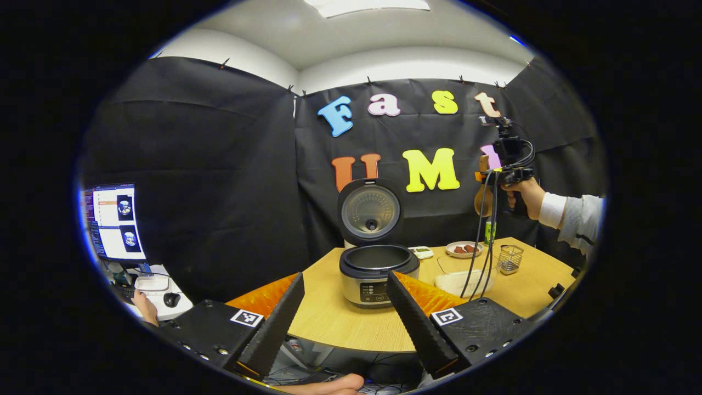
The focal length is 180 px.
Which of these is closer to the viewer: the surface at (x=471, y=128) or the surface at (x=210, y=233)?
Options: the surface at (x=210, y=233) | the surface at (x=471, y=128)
the surface at (x=210, y=233)
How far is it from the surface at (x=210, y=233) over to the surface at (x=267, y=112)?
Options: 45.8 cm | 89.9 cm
89.9 cm
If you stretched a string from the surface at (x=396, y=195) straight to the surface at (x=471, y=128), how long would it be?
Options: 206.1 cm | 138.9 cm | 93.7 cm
93.7 cm
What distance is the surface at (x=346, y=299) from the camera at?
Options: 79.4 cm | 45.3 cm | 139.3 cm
45.3 cm
